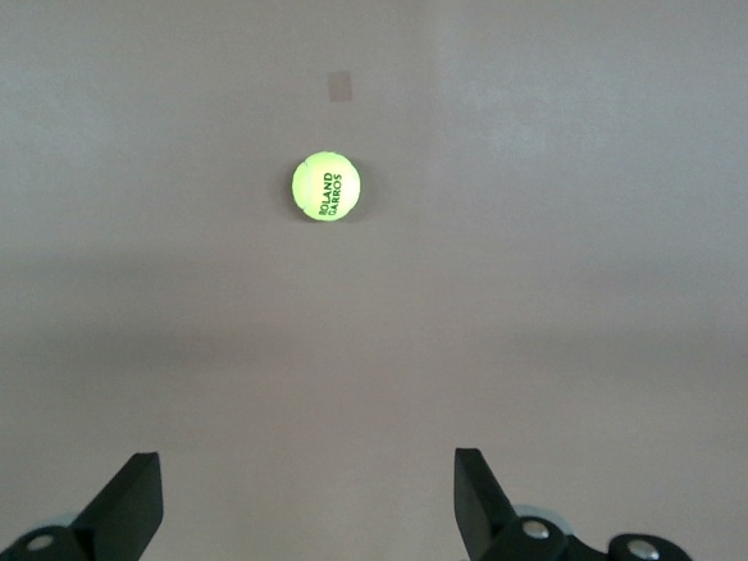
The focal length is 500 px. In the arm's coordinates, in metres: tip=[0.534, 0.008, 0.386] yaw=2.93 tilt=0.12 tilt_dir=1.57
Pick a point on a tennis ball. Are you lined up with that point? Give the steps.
Tennis ball: at (325, 179)
Going straight down, the gripper lands at: (324, 259)
Gap right in the image ≈ 0.005 m
Gap up in the image ≈ 0.088 m
Image right, in the arm's axes = (cos(yaw), sin(yaw)) = (cos(2.93), sin(2.93)) = (-0.978, 0.210)
Image up, in the arm's axes = (-sin(yaw), cos(yaw)) = (-0.210, -0.978)
Move = gap right × image right + gap up × image up = 0.005 × (-0.978, 0.210) + 0.088 × (-0.210, -0.978) = (-0.023, -0.085) m
New position = tip + move = (0.534, 0.008) + (-0.023, -0.085) = (0.511, -0.077) m
Length of the move = √((-0.023)² + (-0.085)²) = 0.088 m
Lined up (within 0.02 m)? 0.088 ≥ 0.02, so no
